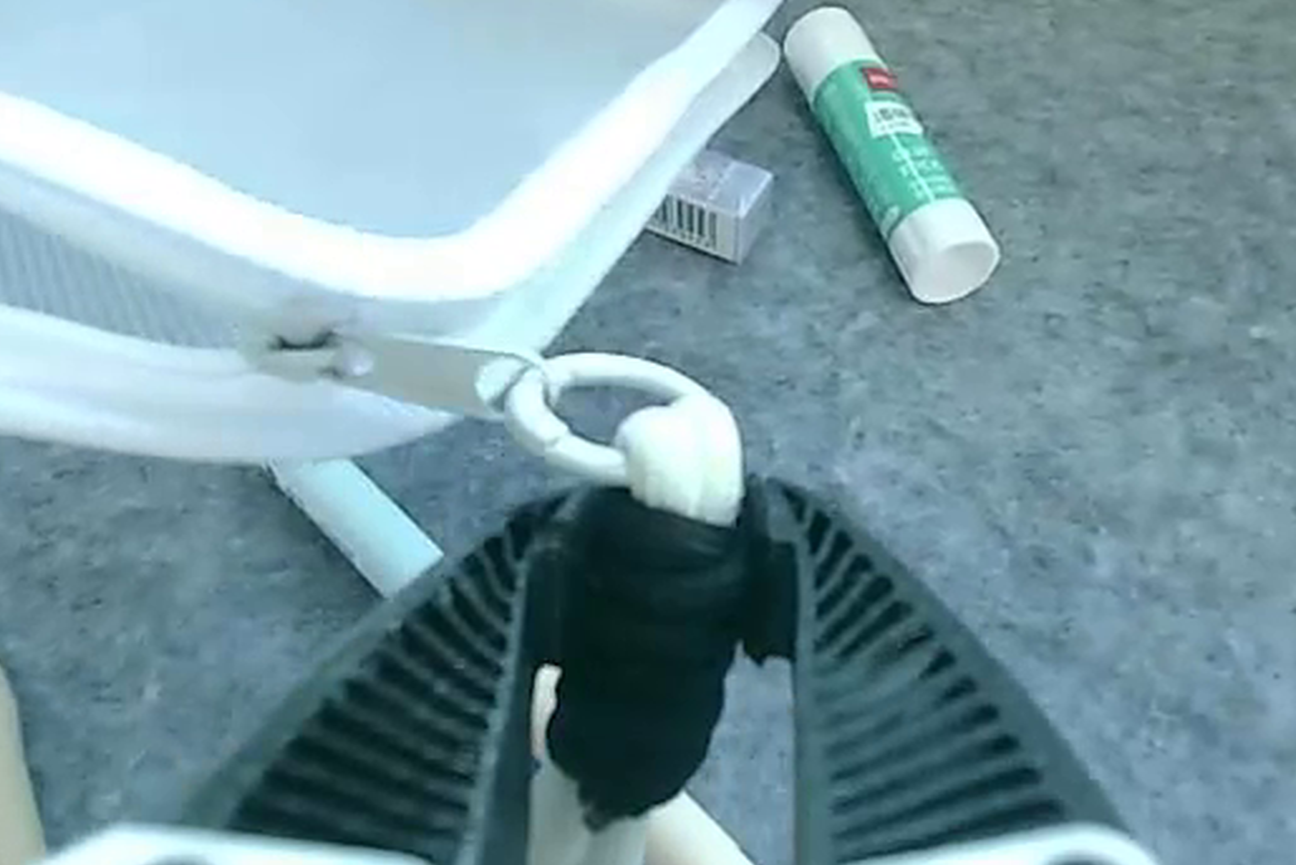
Checking: how far is the glue stick from my camera right now? A rough figure will do. 25 cm.
Would a ruler show the glue stick as wider than 0.9 cm? Yes.
